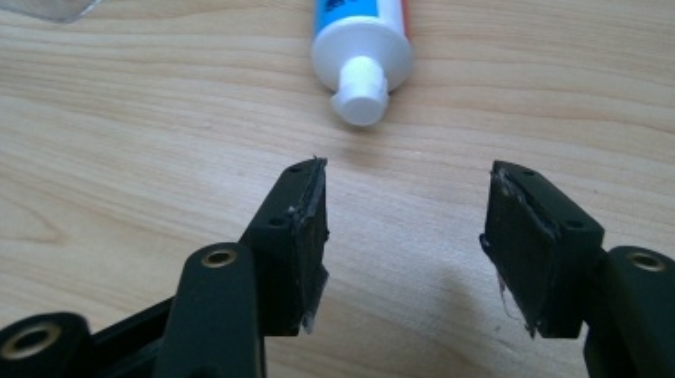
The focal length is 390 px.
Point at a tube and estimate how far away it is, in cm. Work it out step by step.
Position in the image: (361, 22)
Opposite edges: (312, 43), (409, 43)
Apparent span = 409 − 312 = 97 px
Real span ≈ 3.5 cm
Distance = focal length × real span ÷ apparent span = 390 × 3.5 ÷ 97 = 14.1 cm
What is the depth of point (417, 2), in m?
0.199
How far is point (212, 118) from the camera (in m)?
0.159
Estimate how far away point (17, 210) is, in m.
0.137
